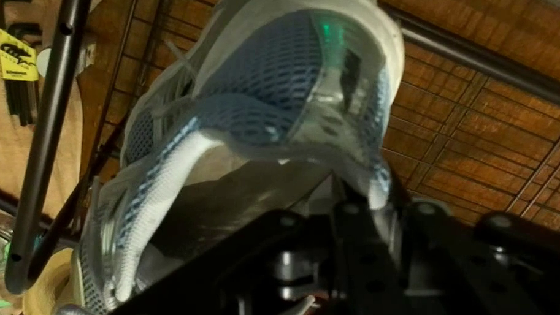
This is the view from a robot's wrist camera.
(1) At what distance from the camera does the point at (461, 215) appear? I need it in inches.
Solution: approximately 32.7 inches
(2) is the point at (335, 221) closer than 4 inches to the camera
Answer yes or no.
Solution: no
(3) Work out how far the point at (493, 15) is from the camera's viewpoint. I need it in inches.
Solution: approximately 25.9 inches
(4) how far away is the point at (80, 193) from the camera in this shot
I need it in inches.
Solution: approximately 18.2 inches
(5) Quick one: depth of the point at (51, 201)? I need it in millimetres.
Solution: approximately 747 millimetres
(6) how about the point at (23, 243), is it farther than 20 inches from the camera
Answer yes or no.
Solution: no
